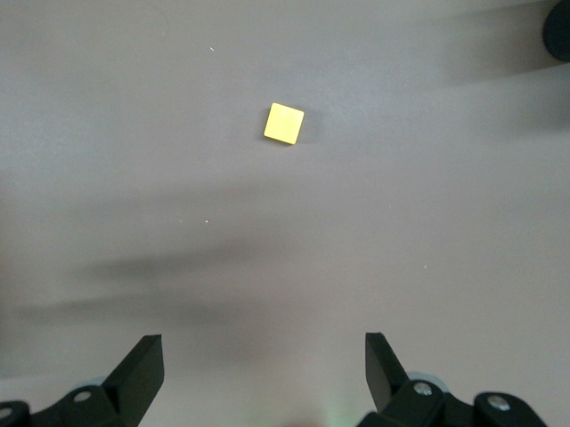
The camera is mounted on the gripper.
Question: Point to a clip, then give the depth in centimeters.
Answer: No clip visible.

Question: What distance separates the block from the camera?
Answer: 51.3 centimetres.

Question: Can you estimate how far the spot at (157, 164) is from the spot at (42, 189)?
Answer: 20.5 centimetres.

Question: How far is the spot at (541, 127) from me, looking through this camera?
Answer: 55.7 centimetres.

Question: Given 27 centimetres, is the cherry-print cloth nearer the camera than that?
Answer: Can't see any cherry-print cloth.

